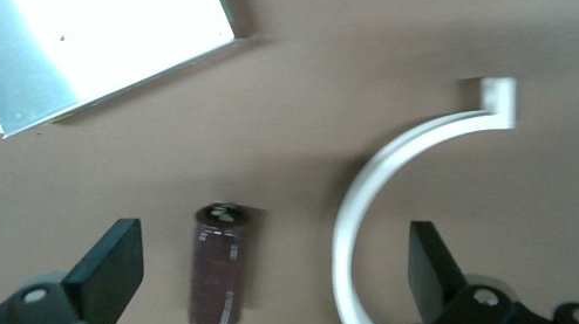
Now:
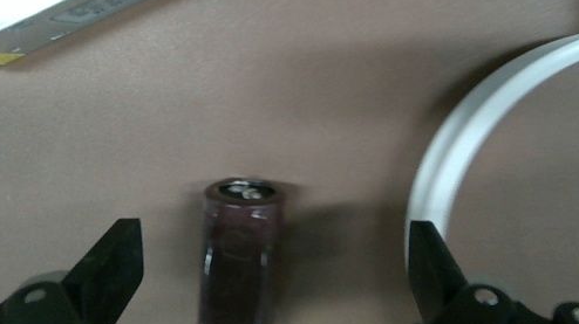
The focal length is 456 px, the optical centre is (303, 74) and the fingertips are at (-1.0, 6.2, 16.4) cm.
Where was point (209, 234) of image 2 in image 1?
[196, 245]
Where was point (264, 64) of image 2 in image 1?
[238, 124]
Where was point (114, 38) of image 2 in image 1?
[136, 104]
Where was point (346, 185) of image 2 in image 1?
[292, 210]
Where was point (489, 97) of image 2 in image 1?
[383, 163]
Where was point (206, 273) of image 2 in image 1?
[194, 271]
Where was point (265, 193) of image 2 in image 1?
[236, 217]
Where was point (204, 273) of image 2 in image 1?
[193, 270]
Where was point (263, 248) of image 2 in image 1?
[233, 256]
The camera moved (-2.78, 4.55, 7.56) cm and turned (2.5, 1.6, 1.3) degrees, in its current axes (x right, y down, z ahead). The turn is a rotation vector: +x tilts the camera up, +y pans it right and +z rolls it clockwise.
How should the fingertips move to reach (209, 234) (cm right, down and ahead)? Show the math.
Same point in image 1: (196, 245)
Lens distortion: small
With the camera's turn undone = (196, 245) rotated by (-2.5, -1.6, -1.3) degrees = (185, 272)
Parallax in y = 272 - 234 = 38 px
Pixels from centre = 272 - 74 = 198 px
Depth = (focal length * move down - pixels from centre * move ahead) / parallax = (456 * 4.55 - 198 * 7.56) / 38 = (2074.8 - 1496.88) / 38 = 577.92 / 38 = 15.2 cm
Right of the camera = (x - centre x) * depth / focal length = (209 - 303) * 15.2 / 456 = -3.1 cm
Down from the camera = (y - centre y) * depth / focal length = (234 - 74) * 15.2 / 456 = 5.3 cm
Offset = (right, down, depth) - fingertips = (-3.1, 5.3, 15.2) - (-1.0, 6.2, 16.4) = (-2.1, -0.9, -1.2) cm
Between the fingers? maybe
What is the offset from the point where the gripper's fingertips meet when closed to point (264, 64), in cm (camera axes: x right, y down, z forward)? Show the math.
Same point in image 1: (238, 124)
Lens distortion: small
With the camera's turn undone = (238, 124) rotated by (-2.5, -1.6, -1.3) degrees = (226, 146)
Parallax in y = 146 - 64 = 82 px
Pixels from centre = 146 - 74 = 72 px
Depth = (focal length * move down - pixels from centre * move ahead) / parallax = (456 * 4.55 - 72 * 7.56) / 82 = (2074.8 - 544.32) / 82 = 1530.48 / 82 = 18.7 cm
Right of the camera = (x - centre x) * depth / focal length = (264 - 303) * 18.7 / 456 = -1.6 cm
Down from the camera = (y - centre y) * depth / focal length = (64 - 74) * 18.7 / 456 = -0.4 cm
Offset = (right, down, depth) - fingertips = (-1.6, -0.4, 18.7) - (-1.0, 6.2, 16.4) = (-0.6, -6.6, 2.3) cm
Between the fingers? no
